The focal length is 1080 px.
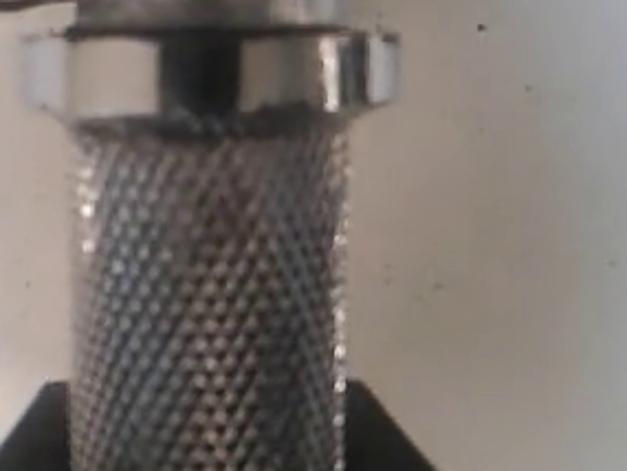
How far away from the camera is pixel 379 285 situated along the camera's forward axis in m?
0.149

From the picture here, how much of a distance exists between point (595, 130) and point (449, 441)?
0.046 meters

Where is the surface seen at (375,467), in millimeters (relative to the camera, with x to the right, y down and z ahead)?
(5, 19, 93)

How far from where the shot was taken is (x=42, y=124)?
13.6 cm

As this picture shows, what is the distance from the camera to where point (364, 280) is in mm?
148

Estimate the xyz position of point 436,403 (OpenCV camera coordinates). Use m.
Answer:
(0.017, 0.023, 0.153)

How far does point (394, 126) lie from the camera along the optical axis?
14.5cm

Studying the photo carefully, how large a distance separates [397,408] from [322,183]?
6.9cm

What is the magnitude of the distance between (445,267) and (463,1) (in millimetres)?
36

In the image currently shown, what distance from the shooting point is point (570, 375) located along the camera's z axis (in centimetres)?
15.5

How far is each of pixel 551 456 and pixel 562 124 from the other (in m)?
0.046

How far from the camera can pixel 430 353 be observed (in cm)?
15.1

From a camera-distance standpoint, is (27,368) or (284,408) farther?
(27,368)

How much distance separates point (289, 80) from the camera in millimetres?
85

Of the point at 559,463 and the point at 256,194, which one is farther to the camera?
the point at 559,463

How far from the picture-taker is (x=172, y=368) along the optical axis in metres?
0.087

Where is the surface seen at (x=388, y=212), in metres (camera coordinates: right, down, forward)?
(0.010, -0.003, 0.147)

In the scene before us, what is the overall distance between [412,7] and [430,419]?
0.056m

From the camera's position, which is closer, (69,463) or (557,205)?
(69,463)

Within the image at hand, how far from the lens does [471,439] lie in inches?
6.09

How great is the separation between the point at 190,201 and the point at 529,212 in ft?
0.249
